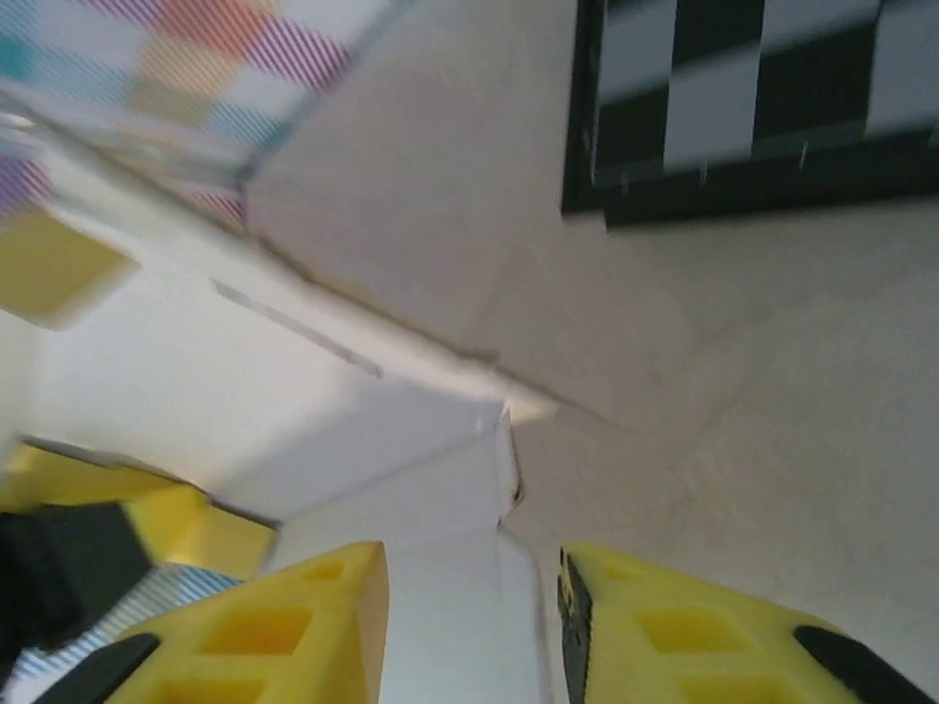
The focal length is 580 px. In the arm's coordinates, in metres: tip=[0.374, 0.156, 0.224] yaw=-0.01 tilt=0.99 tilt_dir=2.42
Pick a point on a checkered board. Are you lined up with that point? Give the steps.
Checkered board: pixel (715, 106)
Where the gripper would land, going straight down: (870, 478)
Offset right in the image ≈ -0.031 m
Offset up in the image ≈ 0.155 m
Image right, in the arm's axes = (cos(yaw), sin(yaw)) = (cos(-0.01), sin(-0.01)) = (1.000, -0.010)
Image up, in the arm's axes = (-sin(yaw), cos(yaw)) = (0.010, 1.000)
Move = offset right * image right + offset up * image up = -0.031 * (1.000, -0.010) + 0.155 * (0.010, 1.000) = (-0.029, 0.155) m
New position = tip + move = (0.374, 0.156) + (-0.029, 0.155) = (0.345, 0.311) m
Distance to move = sqrt((-0.029)^2 + 0.155^2) = 0.158 m
Lined up (within 0.02 m)? 0.158 >= 0.02, so no
